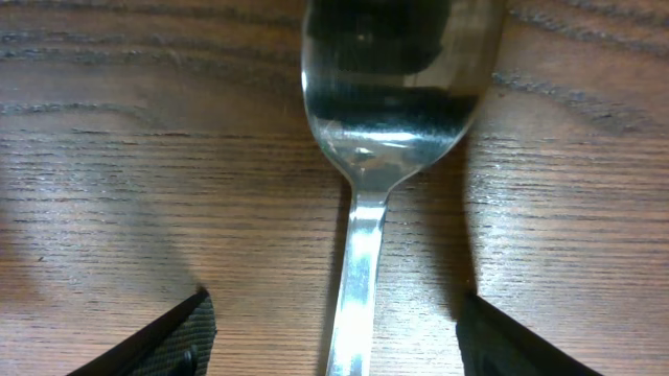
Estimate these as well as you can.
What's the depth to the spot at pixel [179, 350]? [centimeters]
8

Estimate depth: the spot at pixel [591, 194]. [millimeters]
76

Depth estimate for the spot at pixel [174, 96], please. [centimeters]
7

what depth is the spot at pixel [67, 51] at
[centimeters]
6

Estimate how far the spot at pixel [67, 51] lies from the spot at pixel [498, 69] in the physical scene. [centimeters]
8

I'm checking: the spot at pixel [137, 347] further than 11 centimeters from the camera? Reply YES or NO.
NO.

